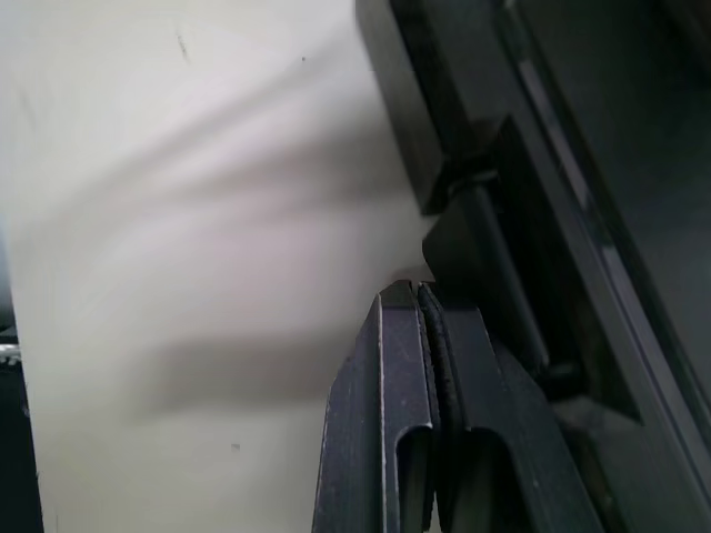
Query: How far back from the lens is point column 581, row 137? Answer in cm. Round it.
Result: 8cm
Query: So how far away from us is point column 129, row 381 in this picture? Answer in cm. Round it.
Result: 10cm
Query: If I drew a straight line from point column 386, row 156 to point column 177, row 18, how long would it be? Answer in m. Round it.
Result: 0.07m
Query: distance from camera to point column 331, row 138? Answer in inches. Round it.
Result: 5in
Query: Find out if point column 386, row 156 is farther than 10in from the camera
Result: No
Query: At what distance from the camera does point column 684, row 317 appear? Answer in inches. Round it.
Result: 3in
